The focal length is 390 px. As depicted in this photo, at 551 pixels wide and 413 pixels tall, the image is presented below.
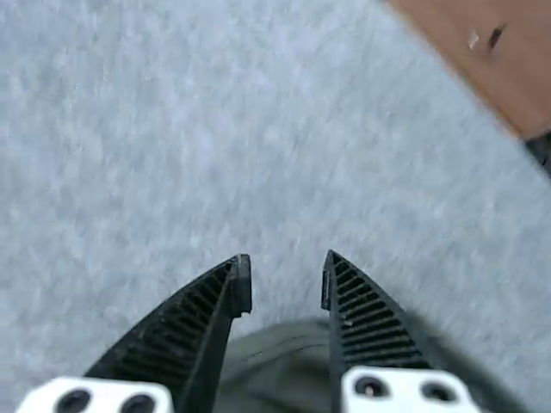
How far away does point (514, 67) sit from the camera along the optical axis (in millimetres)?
820

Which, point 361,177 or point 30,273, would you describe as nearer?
point 30,273

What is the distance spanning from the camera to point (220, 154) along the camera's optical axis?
9.29 inches

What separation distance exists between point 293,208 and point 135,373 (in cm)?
16.2

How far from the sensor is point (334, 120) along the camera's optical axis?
256mm

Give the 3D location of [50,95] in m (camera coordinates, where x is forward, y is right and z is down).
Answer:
(0.231, -0.126, -0.062)

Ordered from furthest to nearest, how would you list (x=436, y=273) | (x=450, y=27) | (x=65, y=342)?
(x=450, y=27)
(x=436, y=273)
(x=65, y=342)

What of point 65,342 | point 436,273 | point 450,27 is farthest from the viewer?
point 450,27

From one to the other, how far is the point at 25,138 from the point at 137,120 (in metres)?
0.061

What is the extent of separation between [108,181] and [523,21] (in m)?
0.838

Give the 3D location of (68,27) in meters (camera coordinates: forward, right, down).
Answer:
(0.246, -0.123, -0.109)

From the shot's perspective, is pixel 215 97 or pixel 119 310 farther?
pixel 215 97

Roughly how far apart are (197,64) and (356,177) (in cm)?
12.5

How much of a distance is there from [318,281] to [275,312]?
31 mm

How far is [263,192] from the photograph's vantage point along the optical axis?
0.764 feet

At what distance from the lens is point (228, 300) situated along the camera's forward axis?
11.5 centimetres

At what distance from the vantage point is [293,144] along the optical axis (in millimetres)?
246

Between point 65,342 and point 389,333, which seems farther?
point 65,342

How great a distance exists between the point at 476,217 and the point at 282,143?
0.445 ft

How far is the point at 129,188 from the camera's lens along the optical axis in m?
0.220

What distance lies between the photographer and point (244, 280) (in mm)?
122

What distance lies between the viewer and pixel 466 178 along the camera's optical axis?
0.864 ft

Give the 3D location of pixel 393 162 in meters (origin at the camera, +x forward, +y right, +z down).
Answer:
(0.256, 0.083, -0.026)
